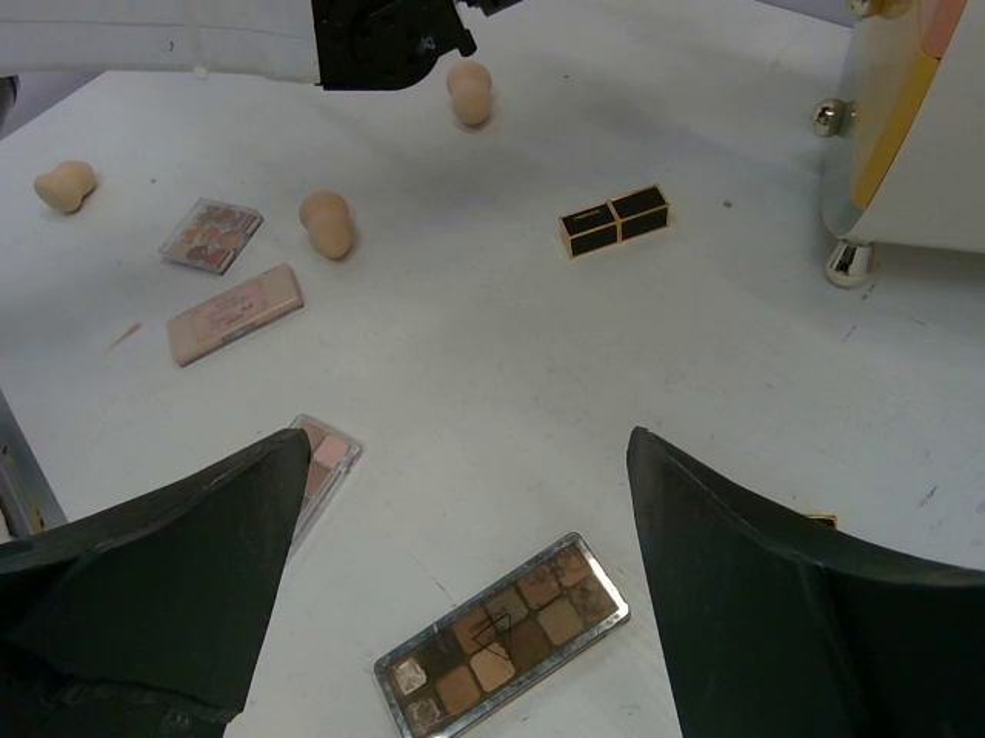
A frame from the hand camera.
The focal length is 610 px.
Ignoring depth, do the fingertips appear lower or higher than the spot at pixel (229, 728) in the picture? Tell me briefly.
In the picture, the fingertips appear higher than the spot at pixel (229, 728).
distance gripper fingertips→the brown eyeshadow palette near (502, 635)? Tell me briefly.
From the end effector fingertips to the brown eyeshadow palette near (502, 635) it is 203 millimetres.
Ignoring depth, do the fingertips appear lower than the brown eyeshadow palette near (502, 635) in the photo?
No.
